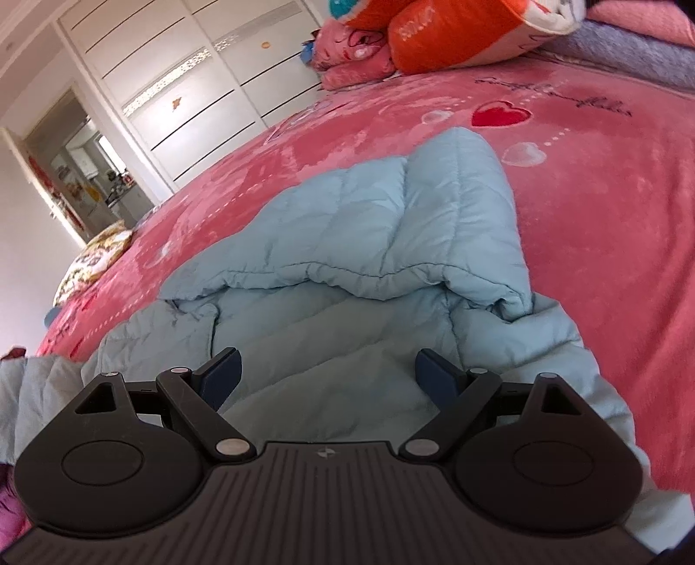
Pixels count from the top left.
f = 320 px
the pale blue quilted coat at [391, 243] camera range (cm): 18.3
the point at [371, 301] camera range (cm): 17.4
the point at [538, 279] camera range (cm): 14.6
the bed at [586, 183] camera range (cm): 17.2
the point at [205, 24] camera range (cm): 158.1
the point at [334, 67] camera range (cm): 104.5
